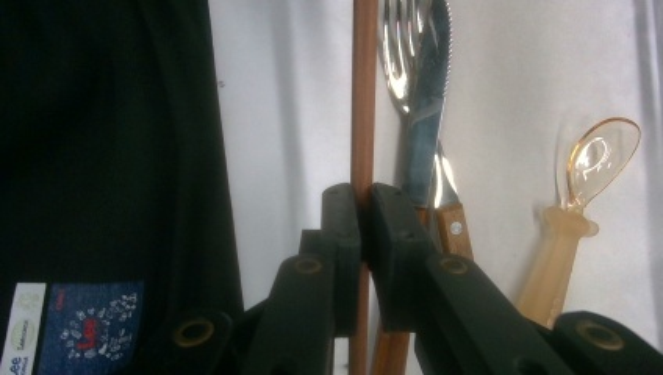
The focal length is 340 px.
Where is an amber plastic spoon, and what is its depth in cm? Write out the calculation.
Location: (594, 157)
Edges: (550, 206), (598, 228)
Apparent size = √((598 − 550)² + (228 − 206)²) = 53 px
Actual size ≈ 2.6 cm
Depth = focal length × actual size / apparent size = 340 × 2.6 / 53 = 16.7 cm
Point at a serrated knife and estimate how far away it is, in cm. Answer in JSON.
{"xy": [430, 133], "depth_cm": 15.7}
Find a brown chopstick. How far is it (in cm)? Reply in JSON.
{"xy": [363, 94], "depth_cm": 8.3}
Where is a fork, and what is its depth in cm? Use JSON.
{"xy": [399, 63], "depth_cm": 16.4}
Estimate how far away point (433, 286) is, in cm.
6.4
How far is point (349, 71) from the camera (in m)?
0.163
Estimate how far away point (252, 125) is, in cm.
15.8
